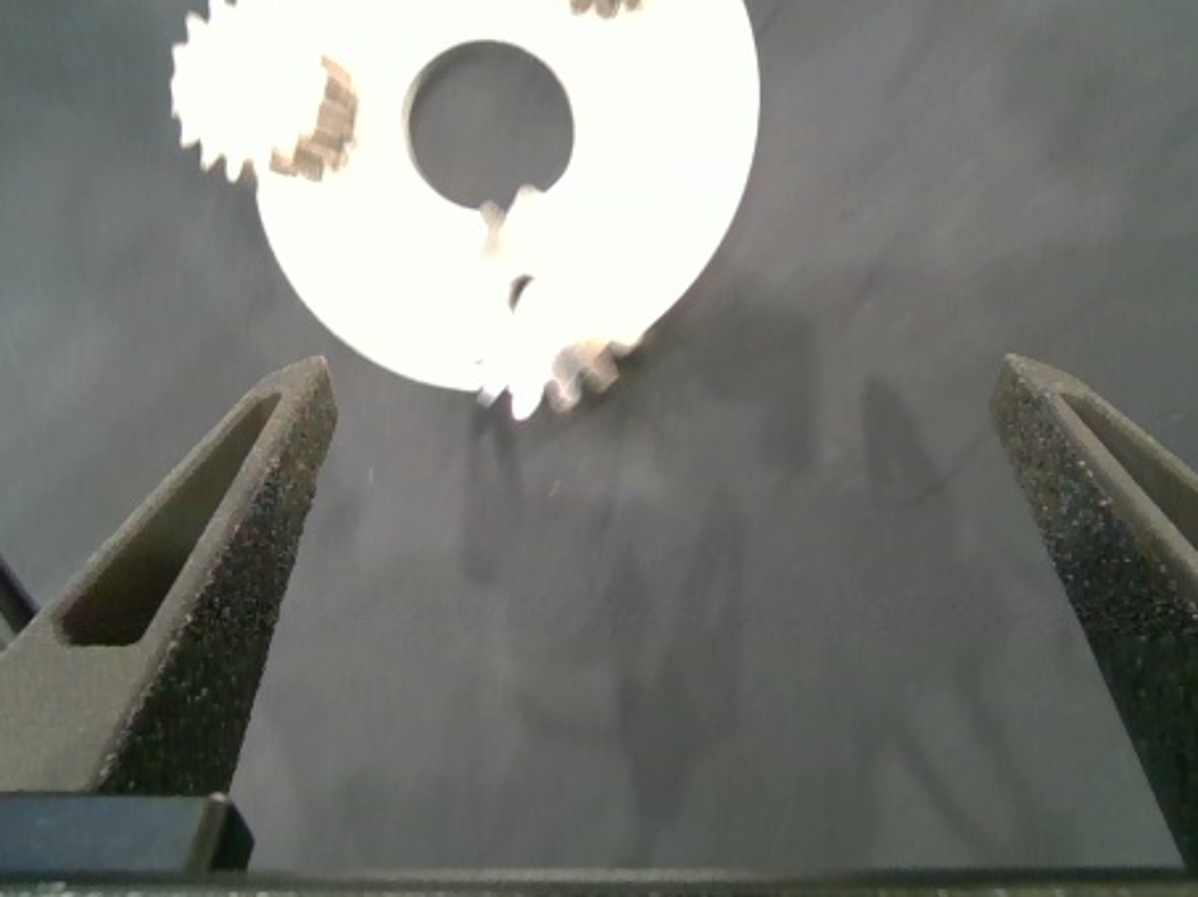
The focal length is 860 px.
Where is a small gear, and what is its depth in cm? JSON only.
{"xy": [265, 101], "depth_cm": 20.9}
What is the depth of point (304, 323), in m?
0.251
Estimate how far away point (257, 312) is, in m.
0.253
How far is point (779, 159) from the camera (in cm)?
22.3
